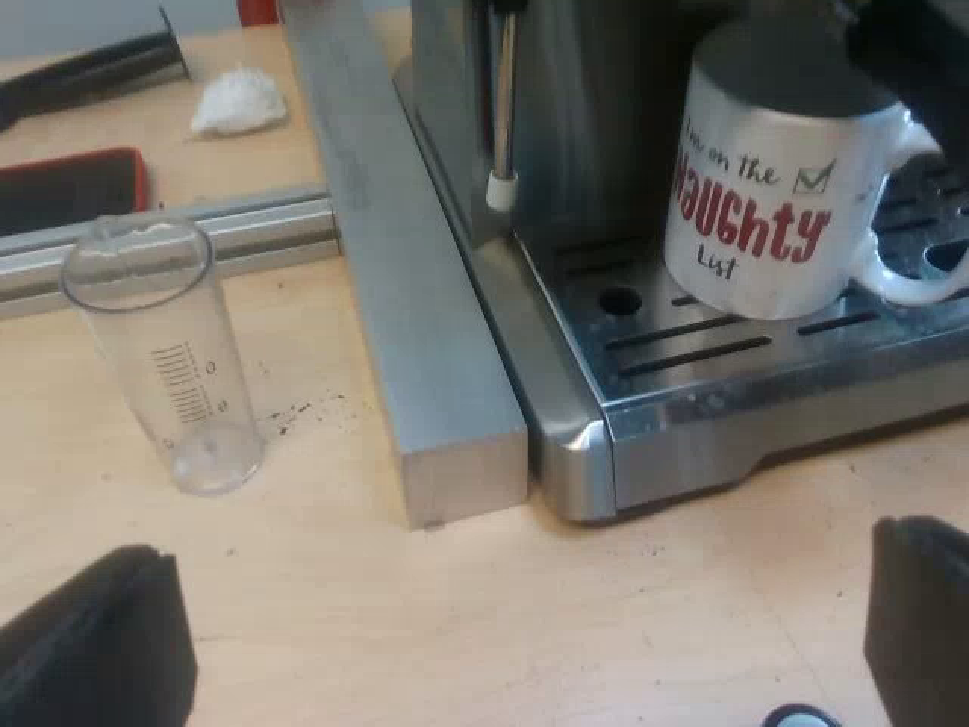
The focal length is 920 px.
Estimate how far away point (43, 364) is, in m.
0.45
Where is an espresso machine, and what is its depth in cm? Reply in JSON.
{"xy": [591, 91], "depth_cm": 38.0}
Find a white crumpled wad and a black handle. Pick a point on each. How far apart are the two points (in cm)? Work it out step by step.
White crumpled wad: pixel (238, 100), depth ≈ 58.3 cm
Black handle: pixel (91, 68), depth ≈ 61.2 cm
Difference across the image ≈ 10.9 cm
Depth difference = 61.2 − 58.3 = 2.9 cm
Straight-line distance = √(difference across the image² + depth difference²) = √(10.9² + 2.9²) = 11.3 cm
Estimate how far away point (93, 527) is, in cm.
38.4
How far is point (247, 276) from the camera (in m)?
0.49
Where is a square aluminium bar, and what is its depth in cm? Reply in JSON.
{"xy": [400, 273], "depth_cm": 41.6}
